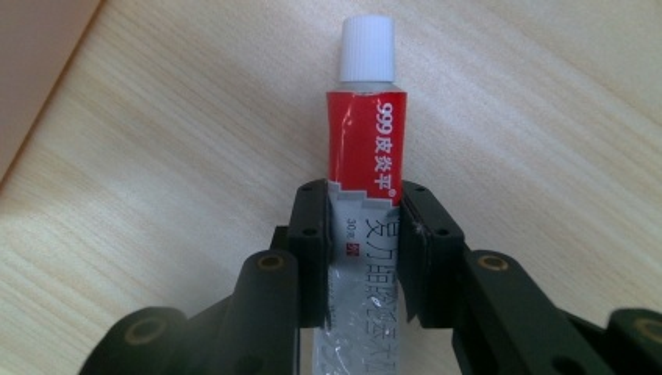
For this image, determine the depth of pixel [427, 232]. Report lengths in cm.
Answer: 7.1 centimeters
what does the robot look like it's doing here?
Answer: The gripper seems to be grasping an item between its two jaws, probably to pick it up.
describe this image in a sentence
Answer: A black two-jaw gripper is closed around a red and silver-grey tube with a white cap, over a light wood-grain surface.
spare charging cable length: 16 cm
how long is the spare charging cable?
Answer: The spare charging cable is 16 cm long.
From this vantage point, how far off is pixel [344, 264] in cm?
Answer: 8.2 centimeters
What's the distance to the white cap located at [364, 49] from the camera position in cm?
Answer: 7.3 centimeters
